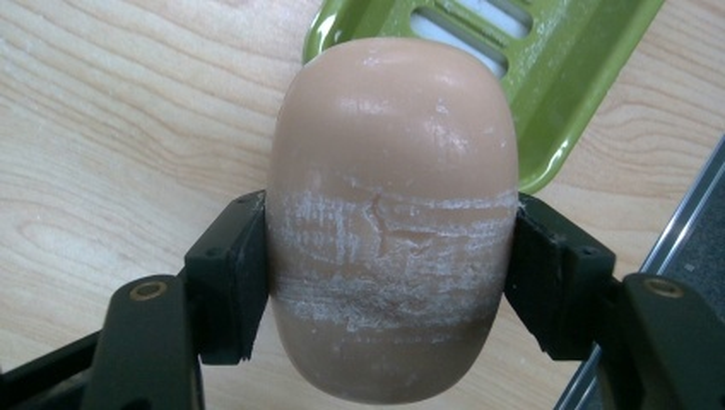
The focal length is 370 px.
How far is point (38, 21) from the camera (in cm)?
13.6
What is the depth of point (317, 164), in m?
0.069
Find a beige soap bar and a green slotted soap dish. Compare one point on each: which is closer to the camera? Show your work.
Beige soap bar: at (392, 212), depth ~ 6.9 cm
Green slotted soap dish: at (546, 77), depth ~ 14.1 cm
Comparison: 6.9 < 14.1
Closer: beige soap bar
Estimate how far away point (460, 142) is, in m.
0.068
